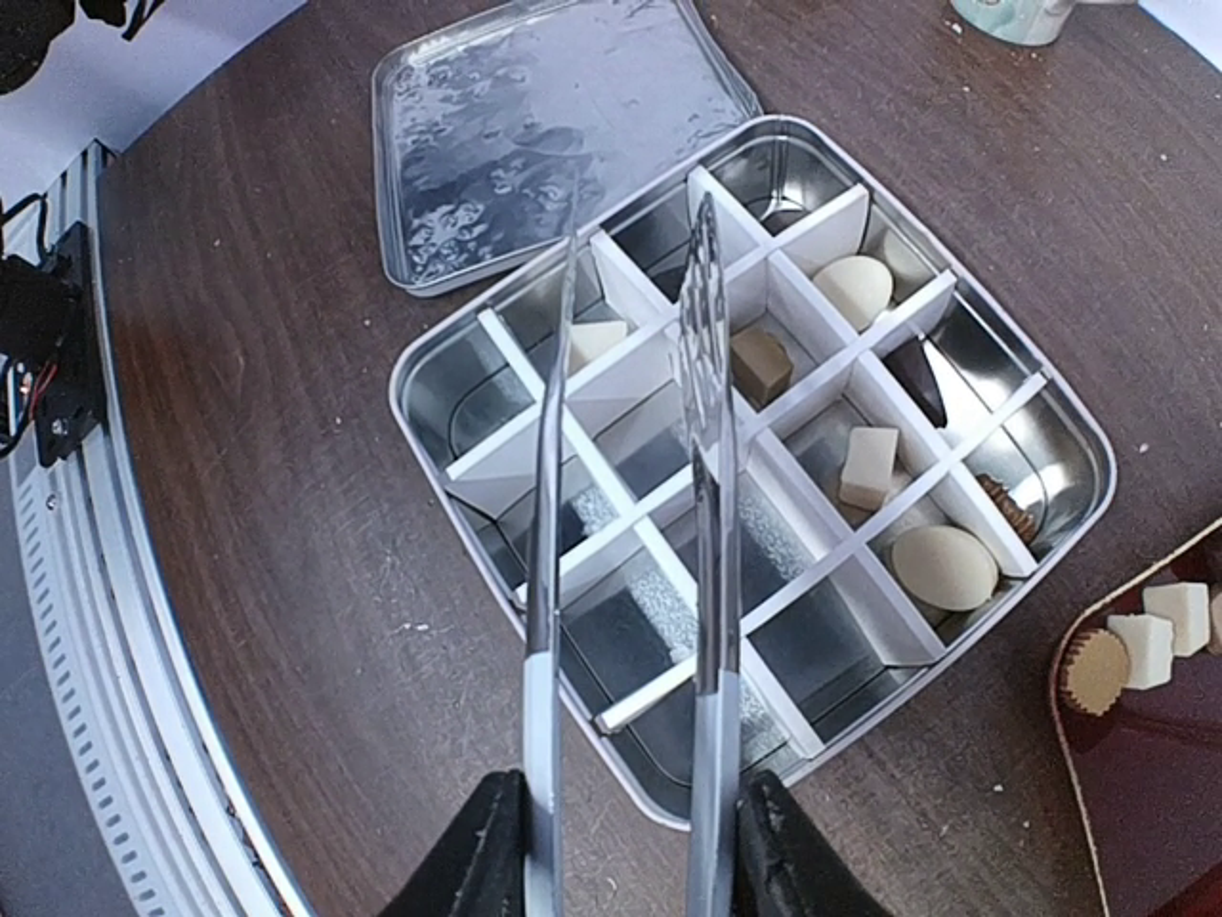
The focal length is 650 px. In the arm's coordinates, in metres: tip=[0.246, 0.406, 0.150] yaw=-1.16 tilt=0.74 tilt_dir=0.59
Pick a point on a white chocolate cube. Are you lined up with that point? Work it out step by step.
White chocolate cube: at (1148, 635)
Going straight down, the gripper lands at: (688, 718)
Gap right in the image ≈ 0.172 m
Gap up in the image ≈ 0.012 m
Image right, in the arm's axes = (cos(yaw), sin(yaw)) = (cos(-1.16), sin(-1.16)) = (0.399, -0.917)
Image up, in the arm's axes = (-sin(yaw), cos(yaw)) = (0.917, 0.399)
Move = gap right × image right + gap up × image up = 0.172 × (0.399, -0.917) + 0.012 × (0.917, 0.399) = (0.080, -0.153) m
New position = tip + move = (0.246, 0.406) + (0.080, -0.153) = (0.326, 0.253) m
Distance to move = √(0.080² + (-0.153)²) = 0.173 m
Lined up (within 0.02 m)? 0.173 ≥ 0.02, so no
